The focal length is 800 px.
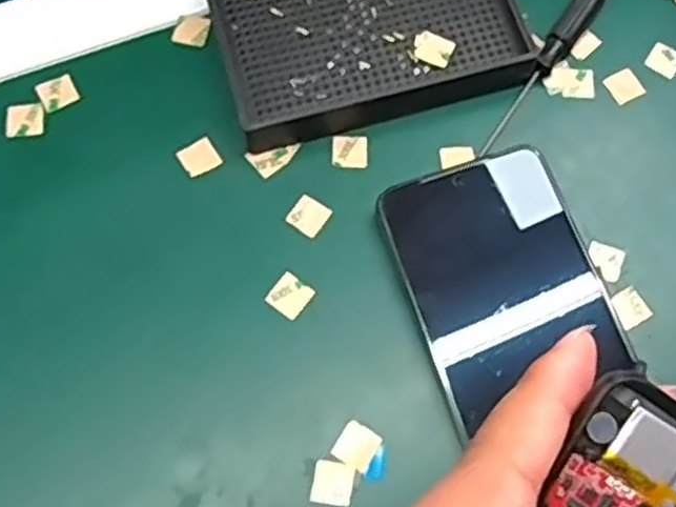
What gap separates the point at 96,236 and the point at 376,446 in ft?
0.49

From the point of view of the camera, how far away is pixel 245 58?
1.195 ft

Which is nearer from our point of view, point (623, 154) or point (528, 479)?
point (528, 479)

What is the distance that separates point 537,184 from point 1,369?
23.5cm

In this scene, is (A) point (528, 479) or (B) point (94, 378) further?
(B) point (94, 378)

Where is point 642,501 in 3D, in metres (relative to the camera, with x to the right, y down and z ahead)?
(0.073, 0.060, 0.191)

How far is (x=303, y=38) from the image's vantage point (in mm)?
367

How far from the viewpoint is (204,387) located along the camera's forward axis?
1.095ft

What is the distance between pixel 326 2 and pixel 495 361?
18.3 centimetres

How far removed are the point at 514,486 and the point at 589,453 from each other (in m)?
0.03

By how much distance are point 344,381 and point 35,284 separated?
137 millimetres

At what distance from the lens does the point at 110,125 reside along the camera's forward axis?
0.37 metres

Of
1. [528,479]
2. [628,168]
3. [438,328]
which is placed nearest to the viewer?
[528,479]

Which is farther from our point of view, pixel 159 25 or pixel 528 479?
pixel 159 25

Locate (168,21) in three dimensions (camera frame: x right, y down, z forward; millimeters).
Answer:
(-81, -112, 389)

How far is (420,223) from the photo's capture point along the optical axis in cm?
34.1

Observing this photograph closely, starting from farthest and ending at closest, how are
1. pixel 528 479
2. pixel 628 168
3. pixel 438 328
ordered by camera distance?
pixel 628 168, pixel 438 328, pixel 528 479

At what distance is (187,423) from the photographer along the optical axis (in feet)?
1.08

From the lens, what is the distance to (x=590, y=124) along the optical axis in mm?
367

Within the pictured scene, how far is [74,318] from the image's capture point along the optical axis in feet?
1.14

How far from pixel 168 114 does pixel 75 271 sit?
0.267 ft

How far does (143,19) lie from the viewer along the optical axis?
39.0 cm

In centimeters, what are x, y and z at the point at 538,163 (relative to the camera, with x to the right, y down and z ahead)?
(8.8, -3.9, 34.4)
